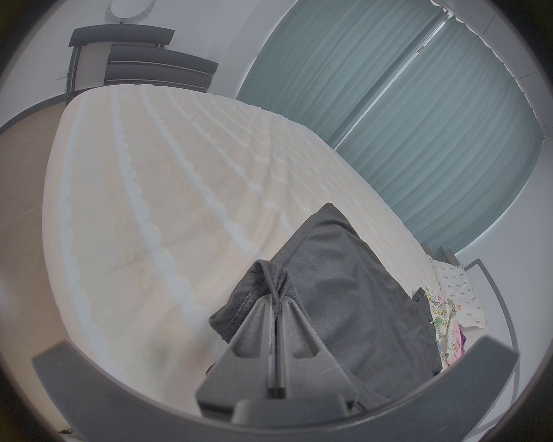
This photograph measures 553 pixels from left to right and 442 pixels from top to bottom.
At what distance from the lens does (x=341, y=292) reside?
177mm

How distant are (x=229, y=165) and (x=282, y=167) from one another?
0.135 metres

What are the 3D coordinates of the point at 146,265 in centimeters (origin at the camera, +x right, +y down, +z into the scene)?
(-10.2, 3.5, 9.3)

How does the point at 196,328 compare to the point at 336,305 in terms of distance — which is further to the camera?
the point at 336,305

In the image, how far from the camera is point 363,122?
1168 mm

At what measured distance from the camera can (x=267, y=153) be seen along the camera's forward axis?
0.329 m

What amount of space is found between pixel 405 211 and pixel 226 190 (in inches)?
68.55

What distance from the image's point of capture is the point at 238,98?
1727 mm

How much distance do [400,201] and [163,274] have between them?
1.777 metres

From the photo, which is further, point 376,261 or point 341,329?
point 376,261

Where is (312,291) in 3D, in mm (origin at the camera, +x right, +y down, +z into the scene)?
(40, 78, 157)

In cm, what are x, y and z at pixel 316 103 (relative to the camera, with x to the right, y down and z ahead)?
(42.4, -123.0, 130.7)

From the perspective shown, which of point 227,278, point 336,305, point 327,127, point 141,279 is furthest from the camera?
point 327,127

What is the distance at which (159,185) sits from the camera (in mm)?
140

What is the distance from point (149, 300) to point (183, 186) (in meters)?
0.126

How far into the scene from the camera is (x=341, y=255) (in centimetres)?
22.5

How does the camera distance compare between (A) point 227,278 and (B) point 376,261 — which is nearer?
(A) point 227,278

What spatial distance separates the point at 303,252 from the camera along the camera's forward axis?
192 mm

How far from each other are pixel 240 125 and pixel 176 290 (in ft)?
1.405

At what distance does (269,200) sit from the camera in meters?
0.225

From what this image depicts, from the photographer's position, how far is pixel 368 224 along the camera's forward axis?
42.9cm

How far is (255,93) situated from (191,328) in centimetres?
229.2

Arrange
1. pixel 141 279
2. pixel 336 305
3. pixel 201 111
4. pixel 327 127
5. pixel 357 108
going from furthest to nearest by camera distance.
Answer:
pixel 327 127
pixel 357 108
pixel 201 111
pixel 336 305
pixel 141 279
